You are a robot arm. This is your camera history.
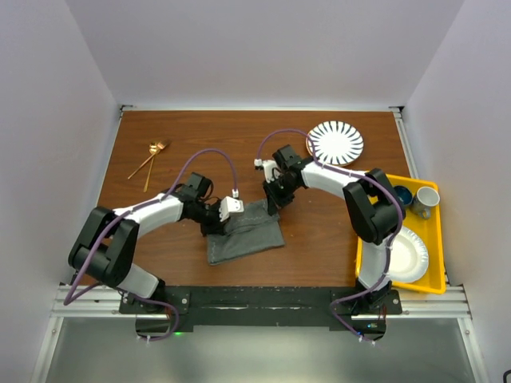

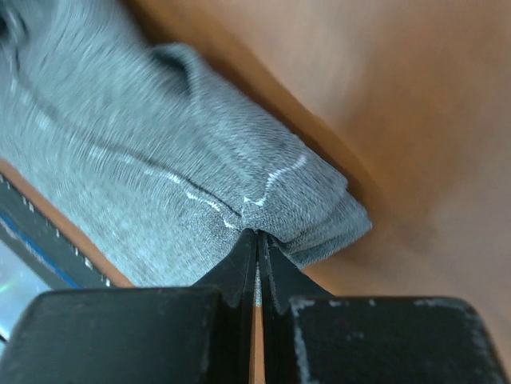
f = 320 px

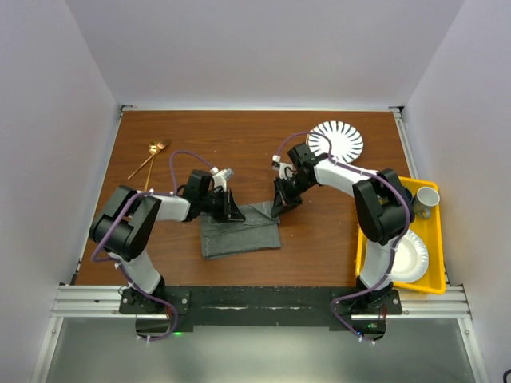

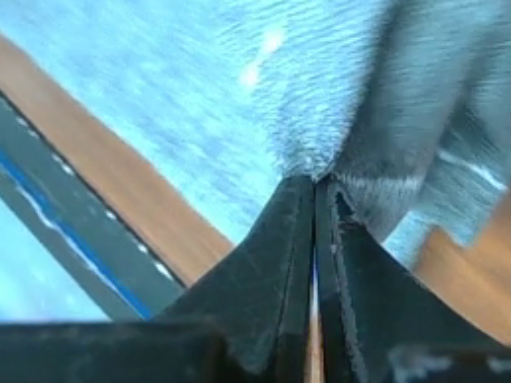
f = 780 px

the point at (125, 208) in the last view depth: 0.361 metres.
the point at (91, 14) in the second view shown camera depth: 0.129 metres.
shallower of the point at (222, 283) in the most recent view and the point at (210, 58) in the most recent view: The point at (222, 283) in the most recent view.
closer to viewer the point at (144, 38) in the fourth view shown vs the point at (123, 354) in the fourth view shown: The point at (123, 354) in the fourth view shown.
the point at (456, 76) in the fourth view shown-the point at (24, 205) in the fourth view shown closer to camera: The point at (456, 76) in the fourth view shown.
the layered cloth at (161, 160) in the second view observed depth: 0.153 metres.
